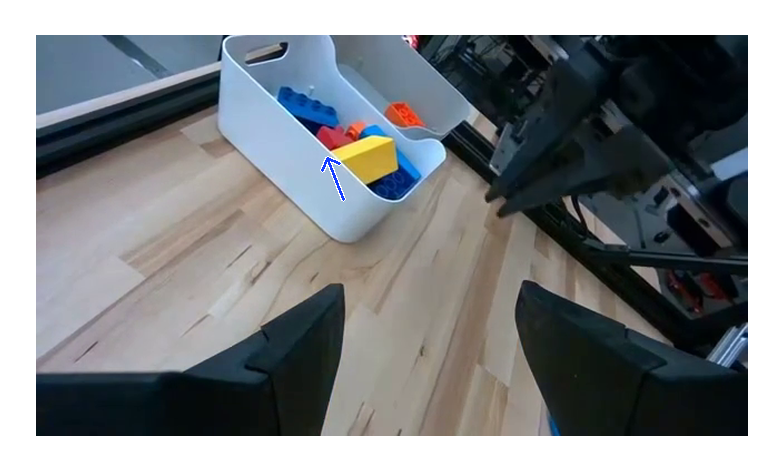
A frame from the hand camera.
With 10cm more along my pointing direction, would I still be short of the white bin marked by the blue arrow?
Yes
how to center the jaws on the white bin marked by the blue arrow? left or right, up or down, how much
To line the gripper up with the white bin marked by the blue arrow, it should move 6.4cm left and 1.8cm up.
